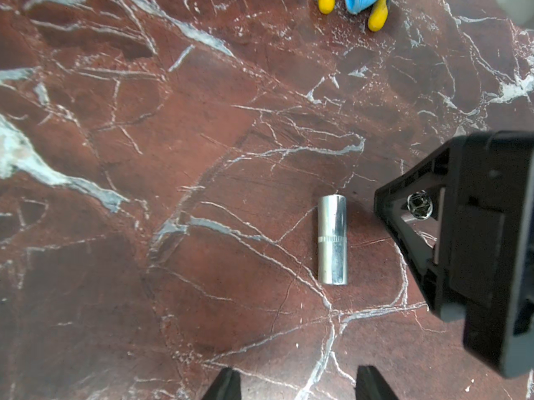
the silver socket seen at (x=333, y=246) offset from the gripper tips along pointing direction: 3in.
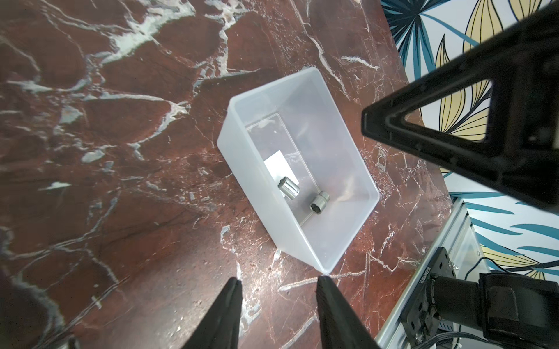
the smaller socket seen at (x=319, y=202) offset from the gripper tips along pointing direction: 5in.
